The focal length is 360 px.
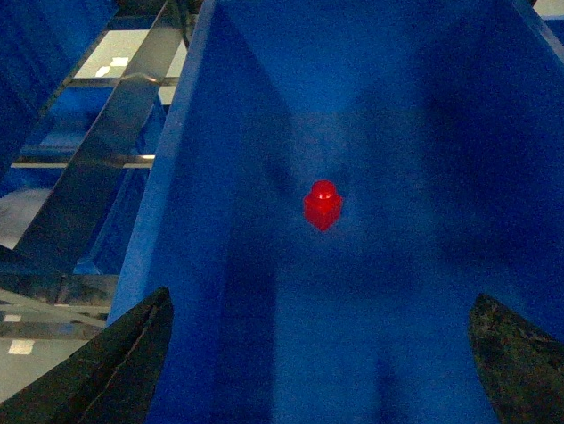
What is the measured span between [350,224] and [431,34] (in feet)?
0.852

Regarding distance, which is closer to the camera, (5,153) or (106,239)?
(5,153)

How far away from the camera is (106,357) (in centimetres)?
7.1

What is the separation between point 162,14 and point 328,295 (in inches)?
26.22

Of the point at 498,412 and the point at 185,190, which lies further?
the point at 185,190

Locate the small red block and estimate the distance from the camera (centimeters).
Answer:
[322, 204], 38.6 centimeters

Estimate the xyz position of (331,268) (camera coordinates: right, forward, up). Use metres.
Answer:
(0.054, 0.390, -0.062)

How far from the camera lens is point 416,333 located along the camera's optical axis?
1.119 ft

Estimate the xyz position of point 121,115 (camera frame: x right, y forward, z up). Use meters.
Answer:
(-0.249, 0.559, 0.150)

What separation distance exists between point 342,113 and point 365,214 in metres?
0.183

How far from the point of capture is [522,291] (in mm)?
355

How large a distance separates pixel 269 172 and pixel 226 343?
0.225 meters

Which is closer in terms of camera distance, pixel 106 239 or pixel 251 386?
pixel 251 386

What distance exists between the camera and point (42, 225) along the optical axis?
1.279ft

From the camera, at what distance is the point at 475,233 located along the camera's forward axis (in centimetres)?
40.2

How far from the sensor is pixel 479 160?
43.8cm

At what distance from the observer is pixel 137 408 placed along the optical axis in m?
0.081

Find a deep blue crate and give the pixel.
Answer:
(219, 177)

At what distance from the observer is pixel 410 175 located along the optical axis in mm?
461
